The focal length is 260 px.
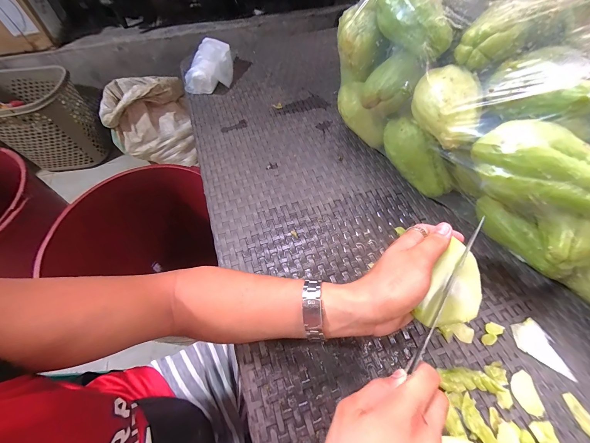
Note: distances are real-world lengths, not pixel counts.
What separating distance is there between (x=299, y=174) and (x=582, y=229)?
1.210 ft

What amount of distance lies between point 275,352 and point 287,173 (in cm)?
29.5

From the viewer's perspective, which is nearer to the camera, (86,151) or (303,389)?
(303,389)

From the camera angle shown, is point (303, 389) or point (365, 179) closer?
point (303, 389)

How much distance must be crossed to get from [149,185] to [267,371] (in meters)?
0.596

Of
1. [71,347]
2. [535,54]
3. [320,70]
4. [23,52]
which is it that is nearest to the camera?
[71,347]

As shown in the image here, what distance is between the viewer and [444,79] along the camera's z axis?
312mm

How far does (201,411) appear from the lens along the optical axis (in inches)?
17.08

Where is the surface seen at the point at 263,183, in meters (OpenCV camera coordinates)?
(-0.057, -0.069, 0.460)

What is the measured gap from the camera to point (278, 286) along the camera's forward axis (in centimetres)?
27.7

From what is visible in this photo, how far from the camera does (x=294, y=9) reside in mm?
1305

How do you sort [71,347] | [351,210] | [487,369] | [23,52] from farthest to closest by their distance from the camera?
1. [23,52]
2. [351,210]
3. [487,369]
4. [71,347]

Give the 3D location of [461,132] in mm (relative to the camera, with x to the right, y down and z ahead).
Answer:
(199, -106, 308)

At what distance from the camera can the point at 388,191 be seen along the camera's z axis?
44.8 cm

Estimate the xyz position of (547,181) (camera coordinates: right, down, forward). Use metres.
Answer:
(0.254, -0.040, 0.258)

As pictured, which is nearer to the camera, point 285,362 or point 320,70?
point 285,362

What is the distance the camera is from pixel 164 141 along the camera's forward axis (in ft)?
3.980

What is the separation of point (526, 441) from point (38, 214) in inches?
47.62

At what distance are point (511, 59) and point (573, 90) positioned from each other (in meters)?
0.068

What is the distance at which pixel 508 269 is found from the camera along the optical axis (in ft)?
1.227

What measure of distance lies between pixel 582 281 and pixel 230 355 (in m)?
0.512

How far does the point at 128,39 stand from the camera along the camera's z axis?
3.931ft

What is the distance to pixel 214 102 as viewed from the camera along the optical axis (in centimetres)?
56.9
